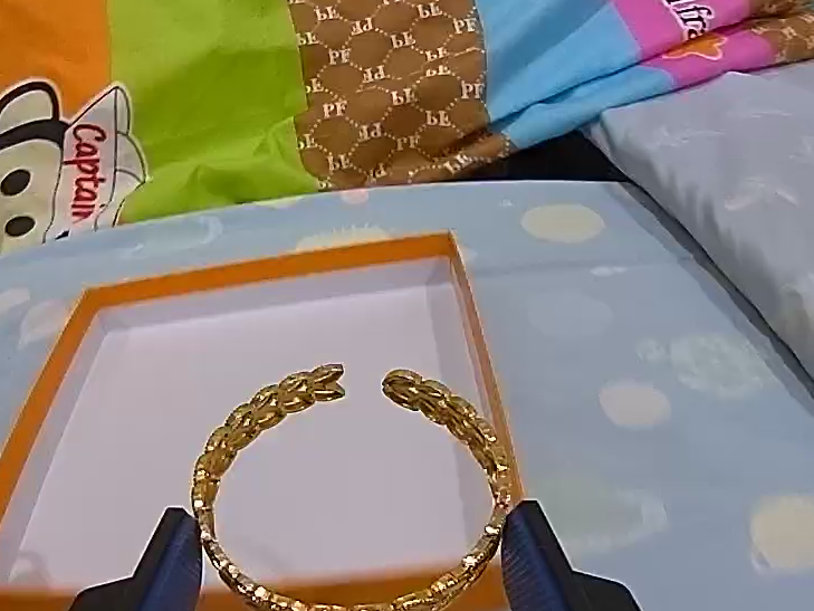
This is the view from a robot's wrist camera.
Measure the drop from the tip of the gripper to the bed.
10 cm.
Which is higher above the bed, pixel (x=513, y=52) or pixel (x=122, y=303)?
Pixel (x=513, y=52).
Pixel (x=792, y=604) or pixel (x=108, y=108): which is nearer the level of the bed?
Pixel (x=792, y=604).
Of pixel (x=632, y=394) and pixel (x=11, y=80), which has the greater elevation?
Pixel (x=11, y=80).
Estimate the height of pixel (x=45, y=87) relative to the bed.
11 cm.
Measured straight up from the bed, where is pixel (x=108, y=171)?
3 cm.
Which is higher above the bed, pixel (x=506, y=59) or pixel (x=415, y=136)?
Pixel (x=506, y=59).
